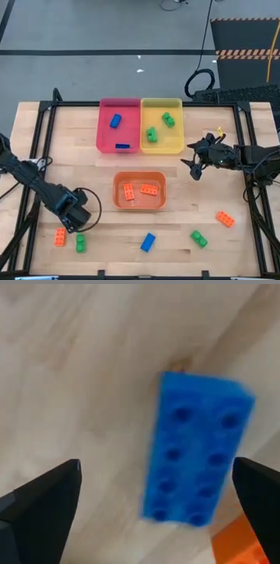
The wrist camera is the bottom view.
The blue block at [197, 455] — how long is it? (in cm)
6.6
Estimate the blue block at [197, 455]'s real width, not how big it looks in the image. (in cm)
3.2
